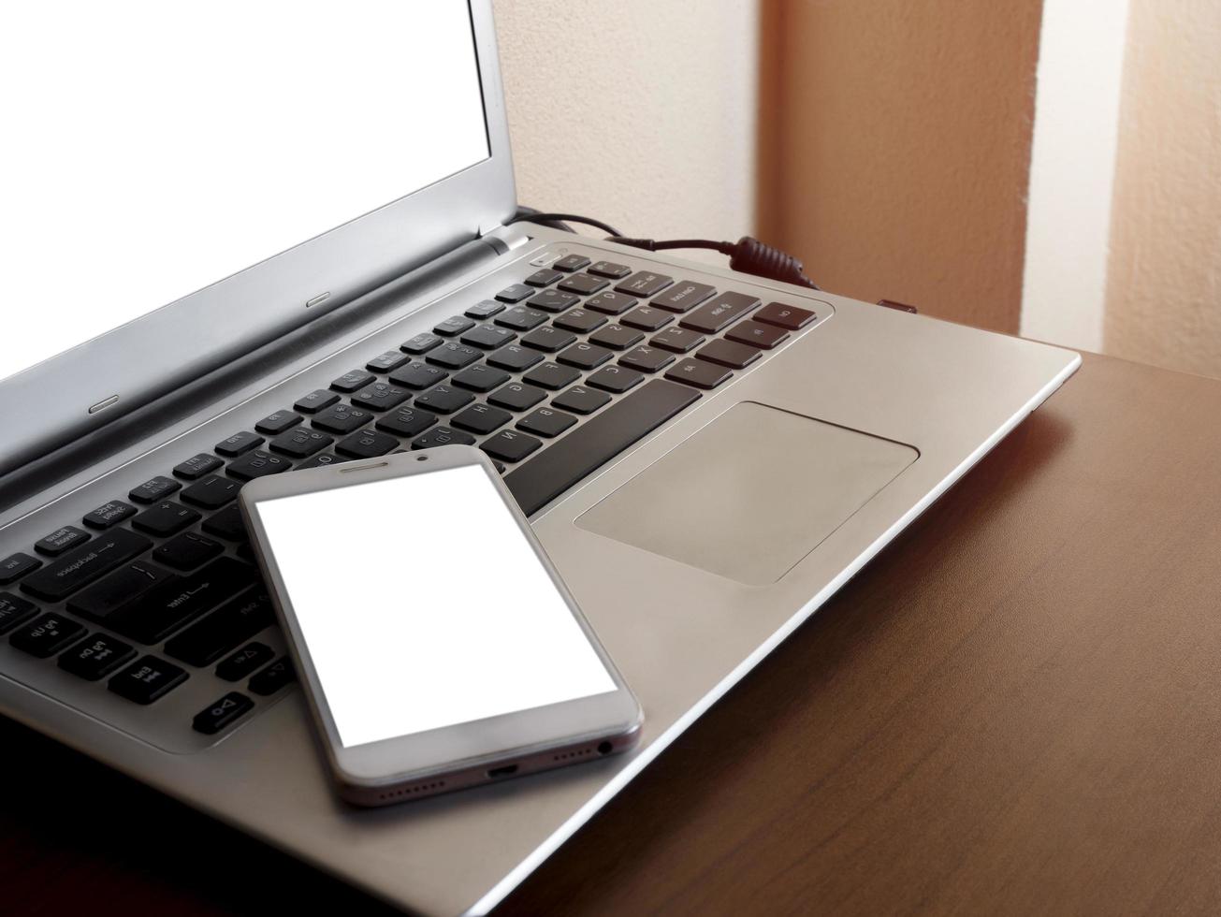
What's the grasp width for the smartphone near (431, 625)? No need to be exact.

Somewhere near 3 in.

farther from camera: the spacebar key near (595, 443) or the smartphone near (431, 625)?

the spacebar key

